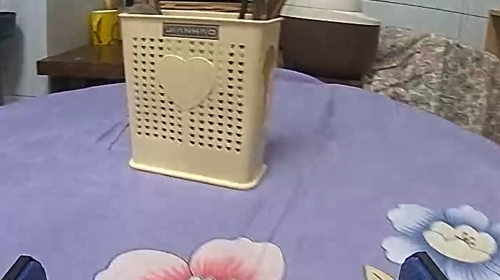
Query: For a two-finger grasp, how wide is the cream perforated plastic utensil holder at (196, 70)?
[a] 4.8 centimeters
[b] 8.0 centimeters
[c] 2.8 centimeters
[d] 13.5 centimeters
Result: d
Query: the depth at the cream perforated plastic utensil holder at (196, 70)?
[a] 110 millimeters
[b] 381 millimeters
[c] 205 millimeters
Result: b
